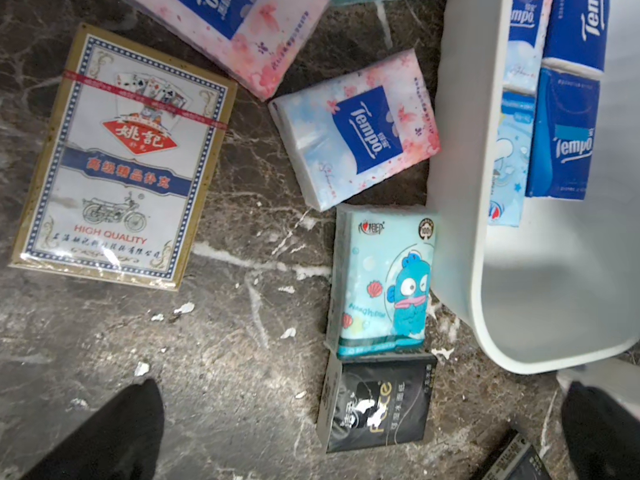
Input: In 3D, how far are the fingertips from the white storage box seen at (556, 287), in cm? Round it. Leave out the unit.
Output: 23
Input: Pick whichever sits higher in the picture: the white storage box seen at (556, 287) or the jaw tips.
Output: the white storage box seen at (556, 287)
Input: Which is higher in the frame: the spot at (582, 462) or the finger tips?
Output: the finger tips
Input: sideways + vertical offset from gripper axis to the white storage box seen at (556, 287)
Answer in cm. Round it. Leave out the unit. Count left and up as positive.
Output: [-13, -10]
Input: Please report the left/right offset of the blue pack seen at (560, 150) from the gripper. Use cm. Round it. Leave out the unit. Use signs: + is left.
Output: -12
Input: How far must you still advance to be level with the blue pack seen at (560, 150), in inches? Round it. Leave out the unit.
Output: 6
